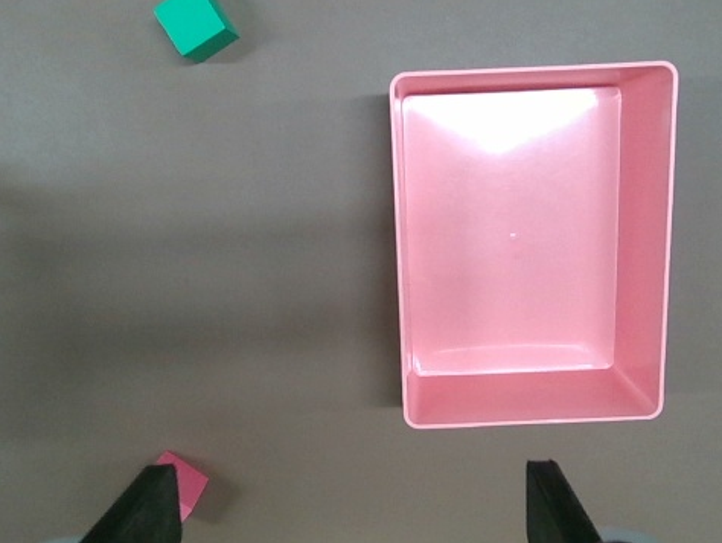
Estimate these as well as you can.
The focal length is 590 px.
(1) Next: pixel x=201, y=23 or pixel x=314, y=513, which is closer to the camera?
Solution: Pixel x=201, y=23 sits closer.
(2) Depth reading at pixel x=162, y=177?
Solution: That's 619 mm.
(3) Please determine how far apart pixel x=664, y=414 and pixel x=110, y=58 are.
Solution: I'd say 698 mm.
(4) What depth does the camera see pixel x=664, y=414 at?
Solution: About 641 mm.
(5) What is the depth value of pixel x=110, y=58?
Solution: The depth is 595 mm.
